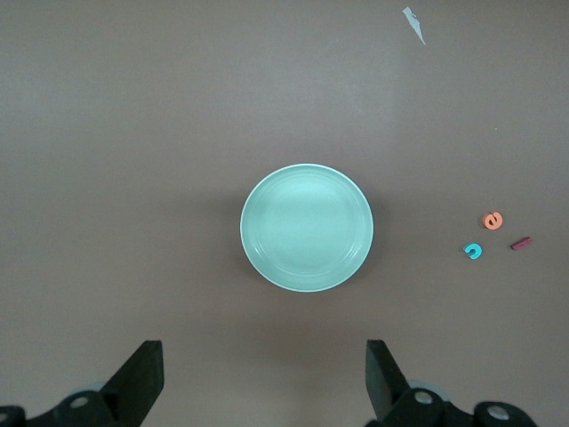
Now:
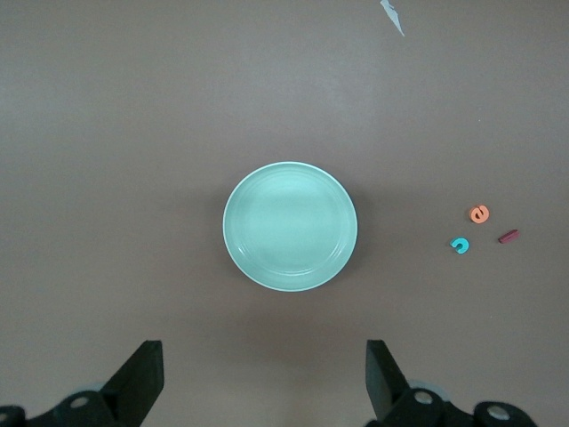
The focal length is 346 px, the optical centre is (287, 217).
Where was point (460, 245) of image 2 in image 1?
[473, 250]
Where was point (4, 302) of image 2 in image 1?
[17, 295]
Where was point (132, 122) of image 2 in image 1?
[153, 120]
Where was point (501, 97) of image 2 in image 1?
[518, 107]
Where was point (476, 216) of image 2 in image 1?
[490, 223]
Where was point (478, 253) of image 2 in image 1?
[490, 259]
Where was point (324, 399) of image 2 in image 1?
[332, 401]
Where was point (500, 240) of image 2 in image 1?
[512, 247]
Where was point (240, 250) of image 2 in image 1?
[256, 250]
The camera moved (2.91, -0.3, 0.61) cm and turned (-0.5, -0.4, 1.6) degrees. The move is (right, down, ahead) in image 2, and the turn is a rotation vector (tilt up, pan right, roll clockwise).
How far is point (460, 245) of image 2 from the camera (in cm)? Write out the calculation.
Match in image 1: (473, 250)
Lens distortion: small
With the camera's turn undone = (473, 250) rotated by (0.5, 0.4, -1.6) degrees = (477, 242)
Disparity in x = 477 - 460 = 17 px
Pixels from centre = 477 - 287 = 190 px
Depth = (focal length * move right - pixels from centre * move ahead) / disparity = (346 * 2.91 - 190 * 0.61) / 17 = (1006.86 - 115.9) / 17 = 890.96 / 17 = 52.4 cm
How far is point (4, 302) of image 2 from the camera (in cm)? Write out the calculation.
Match in image 1: (17, 295)
Lens distortion: small
With the camera's turn undone = (17, 295) rotated by (0.5, 0.4, -1.6) degrees = (24, 299)
Disparity in x = 24 - 4 = 20 px
Pixels from centre = 24 - 287 = -263 px
Depth = (focal length * move right - pixels from centre * move ahead) / disparity = (346 * 2.91 - (-263) * 0.61) / 20 = (1006.86 - (-160.43)) / 20 = 1167.29 / 20 = 58.4 cm
